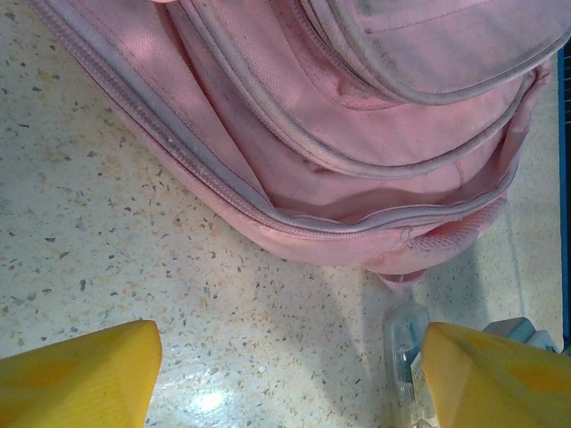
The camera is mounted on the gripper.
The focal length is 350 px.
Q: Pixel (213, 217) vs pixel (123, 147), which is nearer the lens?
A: pixel (123, 147)
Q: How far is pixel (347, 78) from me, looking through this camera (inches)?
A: 5.1 in
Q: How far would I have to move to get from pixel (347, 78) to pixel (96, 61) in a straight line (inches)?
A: 3.4 in
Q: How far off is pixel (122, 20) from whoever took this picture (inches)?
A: 4.4 in
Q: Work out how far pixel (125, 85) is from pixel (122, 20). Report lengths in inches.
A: 0.8 in
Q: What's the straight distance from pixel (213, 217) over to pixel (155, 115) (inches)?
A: 2.8 in
